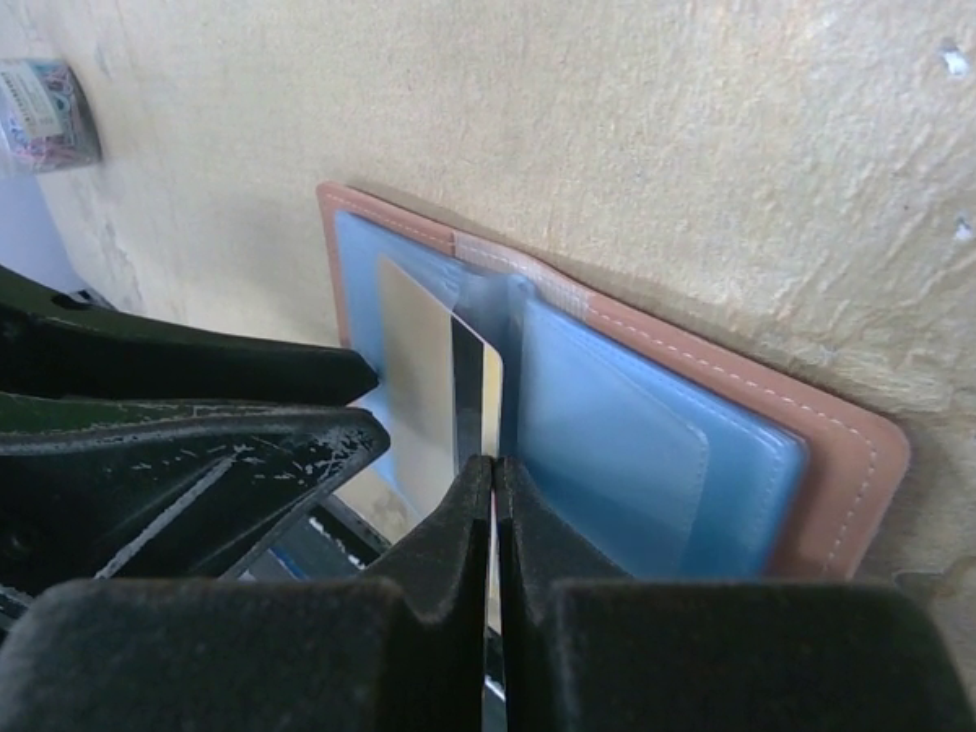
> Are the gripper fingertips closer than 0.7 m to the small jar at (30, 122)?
Yep.
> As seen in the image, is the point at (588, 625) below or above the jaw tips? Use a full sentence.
The point at (588, 625) appears below the jaw tips in the image.
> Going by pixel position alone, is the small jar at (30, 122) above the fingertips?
Yep.
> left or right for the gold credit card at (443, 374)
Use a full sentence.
With respect to the fingers, the gold credit card at (443, 374) is located on the left.
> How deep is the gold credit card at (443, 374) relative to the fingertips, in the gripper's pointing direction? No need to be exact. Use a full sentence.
The approach depth from the fingertips to the gold credit card at (443, 374) is about 2 cm.
